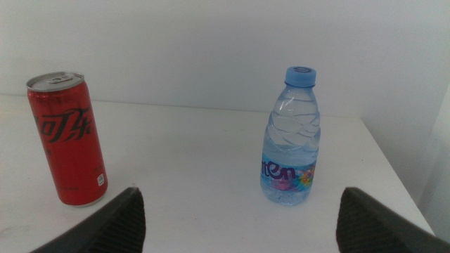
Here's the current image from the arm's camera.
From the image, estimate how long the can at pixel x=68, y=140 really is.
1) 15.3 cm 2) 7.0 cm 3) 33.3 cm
1)
